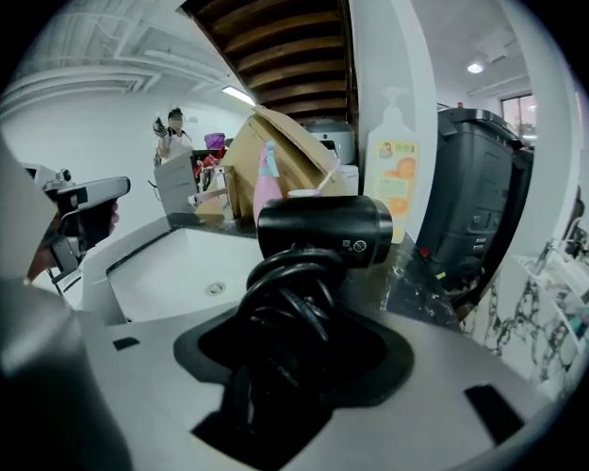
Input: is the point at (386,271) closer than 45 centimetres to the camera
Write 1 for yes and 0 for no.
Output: 1
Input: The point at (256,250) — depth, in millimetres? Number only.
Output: 282
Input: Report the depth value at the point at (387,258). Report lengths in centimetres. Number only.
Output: 22.4
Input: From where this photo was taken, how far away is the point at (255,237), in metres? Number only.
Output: 0.328
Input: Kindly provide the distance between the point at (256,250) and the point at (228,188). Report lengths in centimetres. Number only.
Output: 21.6
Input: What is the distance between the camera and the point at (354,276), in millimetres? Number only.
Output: 197
